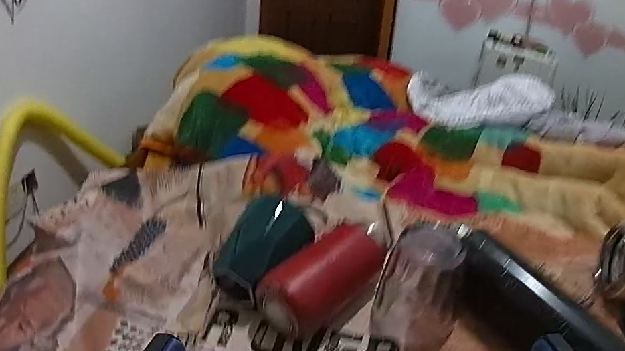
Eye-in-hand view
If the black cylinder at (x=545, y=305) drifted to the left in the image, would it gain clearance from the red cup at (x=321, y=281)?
No.
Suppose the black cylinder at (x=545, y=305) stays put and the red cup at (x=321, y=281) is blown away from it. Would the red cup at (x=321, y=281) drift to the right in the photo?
No.
